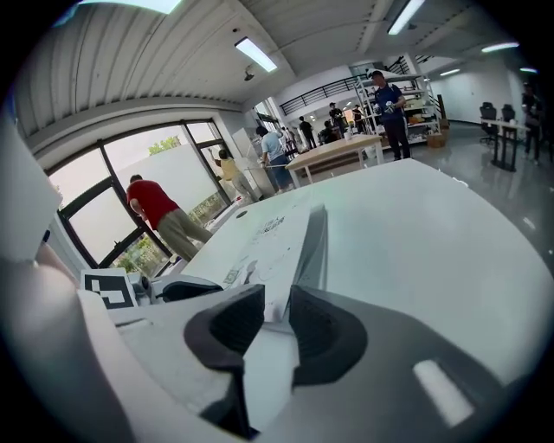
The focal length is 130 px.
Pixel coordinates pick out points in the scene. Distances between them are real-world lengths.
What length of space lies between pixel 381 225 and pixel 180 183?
2763mm

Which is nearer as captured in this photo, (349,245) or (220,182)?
(349,245)

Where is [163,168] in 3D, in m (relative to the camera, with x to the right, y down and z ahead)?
(-1.967, -0.927, 1.729)

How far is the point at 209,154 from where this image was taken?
2.600 m

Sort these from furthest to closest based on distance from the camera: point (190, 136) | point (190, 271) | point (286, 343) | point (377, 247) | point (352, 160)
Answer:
point (352, 160) > point (190, 136) > point (190, 271) > point (377, 247) > point (286, 343)

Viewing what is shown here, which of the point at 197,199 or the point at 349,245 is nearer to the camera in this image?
the point at 349,245

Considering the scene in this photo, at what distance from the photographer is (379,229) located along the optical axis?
19.7cm

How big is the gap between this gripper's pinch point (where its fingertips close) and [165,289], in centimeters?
16.9

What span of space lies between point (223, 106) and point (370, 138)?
3.615 m

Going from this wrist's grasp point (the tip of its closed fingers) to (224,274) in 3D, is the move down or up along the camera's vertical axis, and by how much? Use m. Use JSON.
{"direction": "down", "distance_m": 0.072}

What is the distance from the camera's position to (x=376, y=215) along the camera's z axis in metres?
0.226

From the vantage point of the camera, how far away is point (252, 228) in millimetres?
426

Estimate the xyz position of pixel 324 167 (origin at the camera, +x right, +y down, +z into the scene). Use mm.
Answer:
(1284, -1528, 3381)

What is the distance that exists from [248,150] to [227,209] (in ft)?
5.235

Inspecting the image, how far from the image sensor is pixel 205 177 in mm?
2501

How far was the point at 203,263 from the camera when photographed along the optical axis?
375 mm

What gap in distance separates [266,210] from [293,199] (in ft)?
0.361

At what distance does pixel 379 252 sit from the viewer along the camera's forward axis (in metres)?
0.166

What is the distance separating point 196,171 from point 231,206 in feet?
3.433

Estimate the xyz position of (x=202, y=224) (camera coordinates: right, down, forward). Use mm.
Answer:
(-1485, 44, 2363)

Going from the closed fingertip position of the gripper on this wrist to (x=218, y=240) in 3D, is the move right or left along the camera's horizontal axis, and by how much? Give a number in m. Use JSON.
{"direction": "left", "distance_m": 0.218}

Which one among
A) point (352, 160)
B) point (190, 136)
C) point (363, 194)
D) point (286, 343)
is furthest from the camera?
point (352, 160)

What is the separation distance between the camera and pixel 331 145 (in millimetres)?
1397

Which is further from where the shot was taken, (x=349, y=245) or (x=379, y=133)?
(x=379, y=133)

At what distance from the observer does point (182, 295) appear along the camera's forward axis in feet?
0.535

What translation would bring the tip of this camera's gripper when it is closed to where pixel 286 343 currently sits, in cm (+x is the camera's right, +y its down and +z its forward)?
(1.8, 10.1, 2.5)

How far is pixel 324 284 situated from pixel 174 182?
2698 mm
